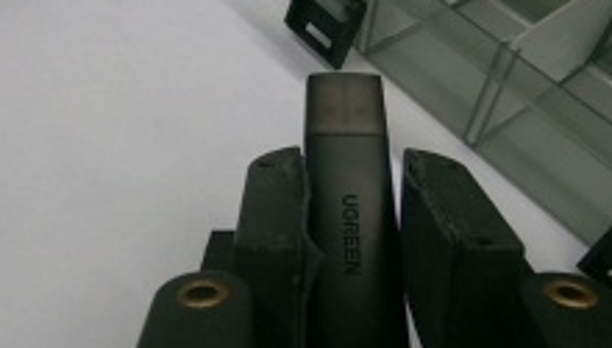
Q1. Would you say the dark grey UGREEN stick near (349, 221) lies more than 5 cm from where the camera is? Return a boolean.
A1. True

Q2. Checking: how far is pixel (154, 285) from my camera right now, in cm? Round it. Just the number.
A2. 15

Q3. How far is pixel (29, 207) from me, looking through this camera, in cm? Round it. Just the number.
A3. 16

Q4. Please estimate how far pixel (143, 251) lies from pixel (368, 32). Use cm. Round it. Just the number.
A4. 10

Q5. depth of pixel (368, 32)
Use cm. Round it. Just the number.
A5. 19

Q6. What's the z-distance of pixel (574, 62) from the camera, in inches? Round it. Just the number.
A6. 8

